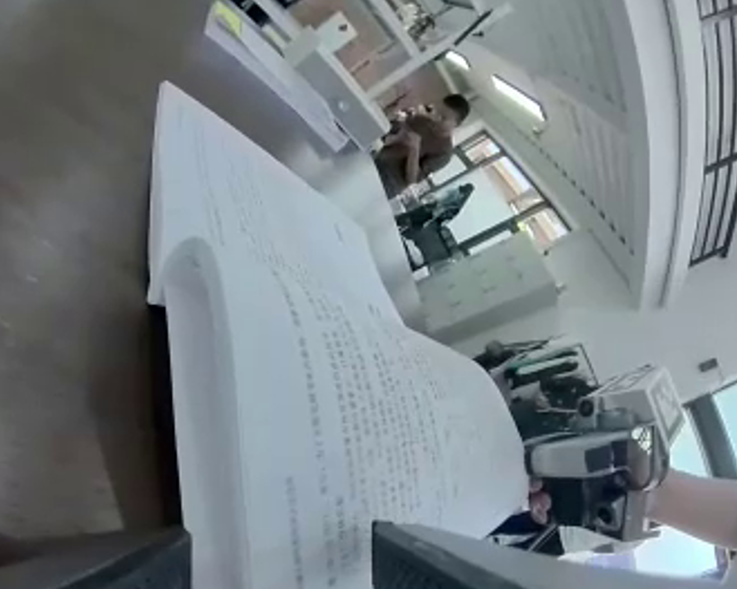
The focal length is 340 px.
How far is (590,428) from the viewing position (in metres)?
0.300

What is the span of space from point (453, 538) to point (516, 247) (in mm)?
4815

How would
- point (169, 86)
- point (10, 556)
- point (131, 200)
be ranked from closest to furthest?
point (10, 556), point (131, 200), point (169, 86)

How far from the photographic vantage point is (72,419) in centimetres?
6.7

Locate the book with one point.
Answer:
[316, 384]

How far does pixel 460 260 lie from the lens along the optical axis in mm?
4788

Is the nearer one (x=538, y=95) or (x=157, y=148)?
(x=157, y=148)

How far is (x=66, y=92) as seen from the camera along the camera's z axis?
4.65 inches

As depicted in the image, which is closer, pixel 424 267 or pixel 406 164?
pixel 406 164

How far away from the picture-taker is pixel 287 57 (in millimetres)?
615

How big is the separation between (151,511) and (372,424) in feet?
0.278

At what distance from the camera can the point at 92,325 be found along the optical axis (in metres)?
0.087

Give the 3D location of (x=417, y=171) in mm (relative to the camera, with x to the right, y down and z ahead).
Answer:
(303, -729, 2073)

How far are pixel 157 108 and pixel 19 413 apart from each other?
0.642 ft

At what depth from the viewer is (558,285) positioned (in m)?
4.028

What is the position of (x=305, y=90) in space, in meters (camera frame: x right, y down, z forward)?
(-0.088, -0.341, 0.537)

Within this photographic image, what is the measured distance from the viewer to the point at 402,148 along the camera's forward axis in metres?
2.012

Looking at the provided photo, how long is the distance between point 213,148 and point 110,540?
22.7 centimetres
